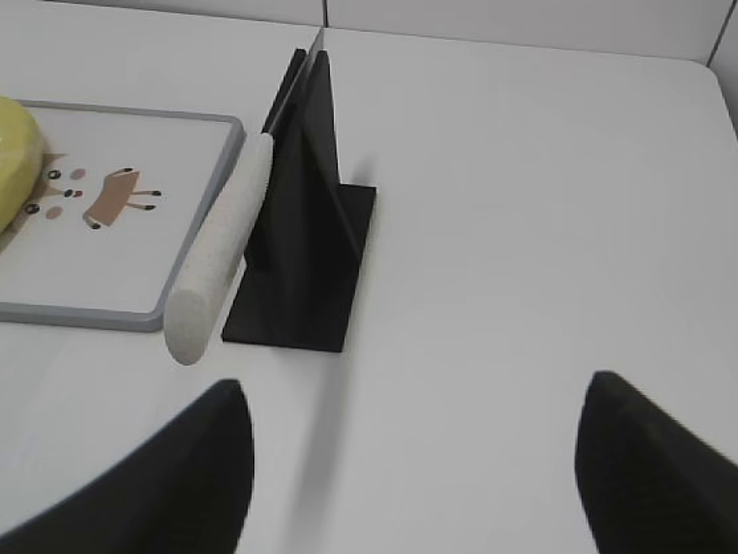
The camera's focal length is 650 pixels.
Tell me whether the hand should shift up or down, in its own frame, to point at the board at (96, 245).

The gripper should go down.

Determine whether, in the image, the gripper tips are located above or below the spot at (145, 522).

In the image, the gripper tips are above the spot at (145, 522).

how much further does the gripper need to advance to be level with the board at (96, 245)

34.4 cm or so.

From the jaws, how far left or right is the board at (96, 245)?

About 22.4 cm to the left.

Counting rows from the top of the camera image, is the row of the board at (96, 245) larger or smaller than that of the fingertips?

The row number is smaller for the board at (96, 245).

